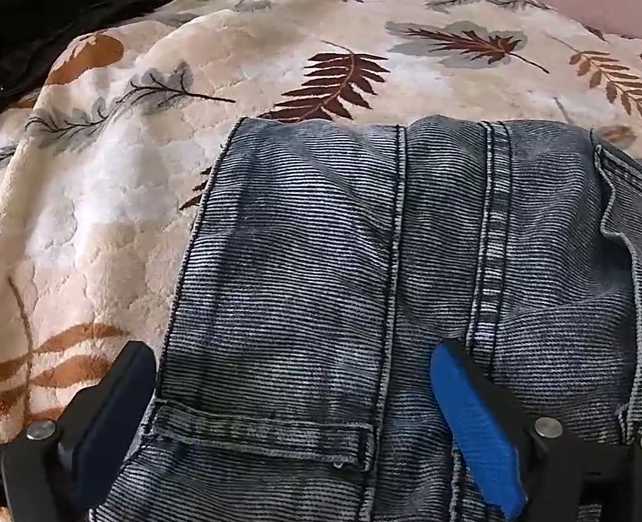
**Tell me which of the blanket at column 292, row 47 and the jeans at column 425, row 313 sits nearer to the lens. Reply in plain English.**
the jeans

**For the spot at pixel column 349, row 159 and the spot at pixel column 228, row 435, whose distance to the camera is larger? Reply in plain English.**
The spot at pixel column 349, row 159 is farther.

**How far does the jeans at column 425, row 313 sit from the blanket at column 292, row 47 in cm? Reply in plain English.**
approx 26.9 cm

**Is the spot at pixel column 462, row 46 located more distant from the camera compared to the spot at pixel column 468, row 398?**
Yes

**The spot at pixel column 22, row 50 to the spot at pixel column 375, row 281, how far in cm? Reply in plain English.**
42.0 cm or so.

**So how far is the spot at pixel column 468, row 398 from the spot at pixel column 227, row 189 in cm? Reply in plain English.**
The distance is about 10.5 cm.

